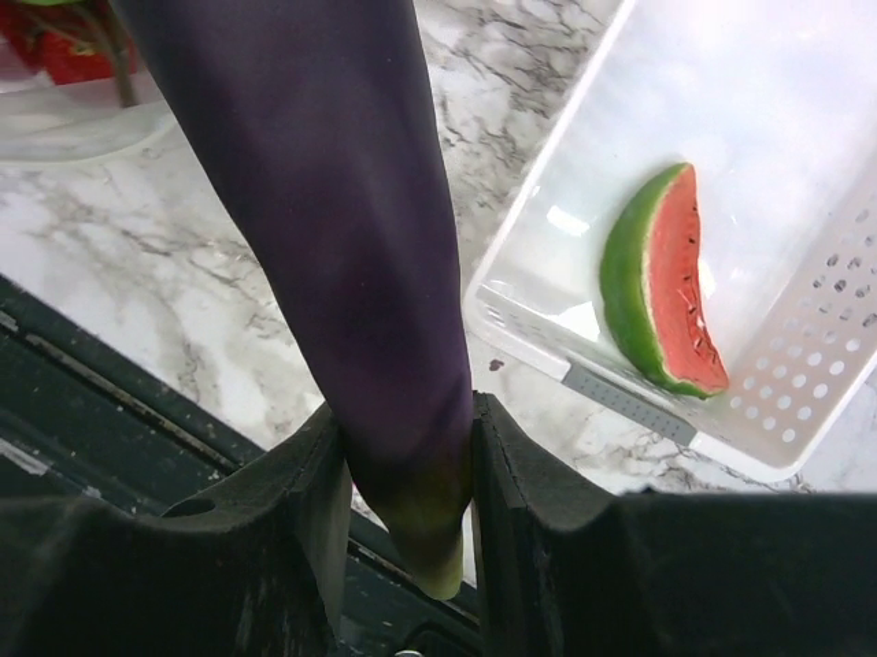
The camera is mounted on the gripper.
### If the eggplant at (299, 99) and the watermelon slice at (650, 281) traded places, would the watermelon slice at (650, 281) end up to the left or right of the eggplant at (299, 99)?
left

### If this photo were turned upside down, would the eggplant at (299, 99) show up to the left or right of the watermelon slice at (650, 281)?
right

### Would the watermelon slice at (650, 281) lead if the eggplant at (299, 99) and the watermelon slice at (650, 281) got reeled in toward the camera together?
no

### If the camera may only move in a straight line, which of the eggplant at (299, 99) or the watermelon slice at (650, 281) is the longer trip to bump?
the watermelon slice

